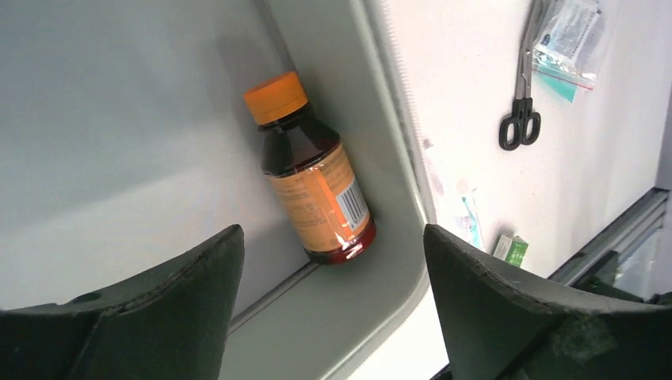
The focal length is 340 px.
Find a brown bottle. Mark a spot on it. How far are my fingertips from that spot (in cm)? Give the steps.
Where the fingertips would meet: pixel (333, 232), depth: about 14.9 cm
Brown bottle: pixel (307, 169), depth: about 16.4 cm
Ahead = object depth - fingertip depth = 16.4 - 14.9 = 1.5 cm
Right of the fingertips: about -1.3 cm
Down from the fingertips: about -2.8 cm
Distance = sqrt(ahead^2 + right^2 + down^2) = sqrt(1.5^2 + (-1.3)^2 + (-2.8)^2) = 3.4 cm
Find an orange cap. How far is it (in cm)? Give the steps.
Position in the image: (276, 98)
Opposite edges: (249, 110), (301, 86)
Apparent span = sqrt((301 - 249)^2 + (110 - 86)^2) = 57 px
True span: about 2.7 cm
Distance = focal length * true span / apparent span = 340 * 2.7 / 57 = 16.1 cm
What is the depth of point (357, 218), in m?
0.183
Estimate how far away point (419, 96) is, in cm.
25.8
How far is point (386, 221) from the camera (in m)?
0.195
